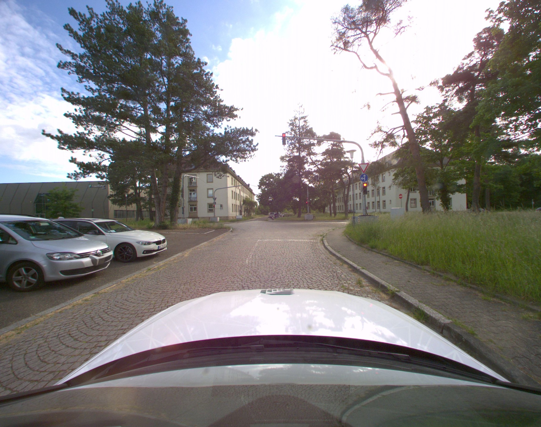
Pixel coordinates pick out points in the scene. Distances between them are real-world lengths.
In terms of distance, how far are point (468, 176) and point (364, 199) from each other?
142 ft

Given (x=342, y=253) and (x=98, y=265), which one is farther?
(x=342, y=253)

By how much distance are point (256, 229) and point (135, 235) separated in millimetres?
12387

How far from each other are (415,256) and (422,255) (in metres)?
0.24

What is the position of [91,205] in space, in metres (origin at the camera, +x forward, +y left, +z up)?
(47.92, 43.20, 1.56)

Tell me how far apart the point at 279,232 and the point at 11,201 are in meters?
70.4

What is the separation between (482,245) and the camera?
400 centimetres

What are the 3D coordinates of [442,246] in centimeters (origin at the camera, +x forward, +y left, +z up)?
(500, -415, -84)

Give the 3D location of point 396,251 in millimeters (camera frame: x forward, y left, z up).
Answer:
(6057, -3651, -1174)

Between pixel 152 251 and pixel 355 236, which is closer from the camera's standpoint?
pixel 152 251

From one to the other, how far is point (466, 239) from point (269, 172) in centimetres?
5524

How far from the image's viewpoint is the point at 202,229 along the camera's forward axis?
19.7m

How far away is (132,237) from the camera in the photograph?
696 cm

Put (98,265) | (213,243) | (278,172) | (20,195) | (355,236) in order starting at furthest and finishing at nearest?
(20,195) → (278,172) → (213,243) → (355,236) → (98,265)

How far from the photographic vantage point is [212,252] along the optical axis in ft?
27.1

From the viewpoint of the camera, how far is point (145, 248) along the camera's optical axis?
22.8 ft

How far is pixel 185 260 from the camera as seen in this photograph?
7011 mm

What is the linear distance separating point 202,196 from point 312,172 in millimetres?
26525

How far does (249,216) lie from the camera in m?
68.1

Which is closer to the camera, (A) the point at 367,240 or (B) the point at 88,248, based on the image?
(B) the point at 88,248

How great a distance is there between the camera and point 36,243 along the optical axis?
14.5 feet

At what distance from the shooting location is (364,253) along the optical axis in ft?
22.6

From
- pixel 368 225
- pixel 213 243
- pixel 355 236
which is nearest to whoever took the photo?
pixel 368 225
